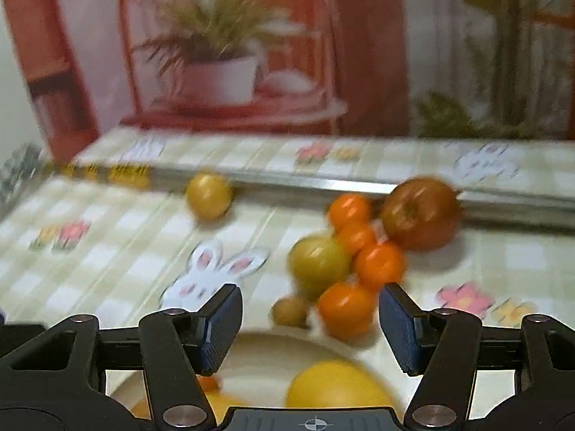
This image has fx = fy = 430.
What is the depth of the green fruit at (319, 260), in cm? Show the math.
True size ≈ 4.3 cm
Opposite edges: (294, 279), (341, 245)
Size in the image = √((341 − 294)² + (279 − 245)²) = 58 px
Depth = focal length × true size / size in the image = 430 × 4.3 / 58 = 31.9 cm
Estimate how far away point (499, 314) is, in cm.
28.0
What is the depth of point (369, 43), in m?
0.660
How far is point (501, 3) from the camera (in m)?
0.568
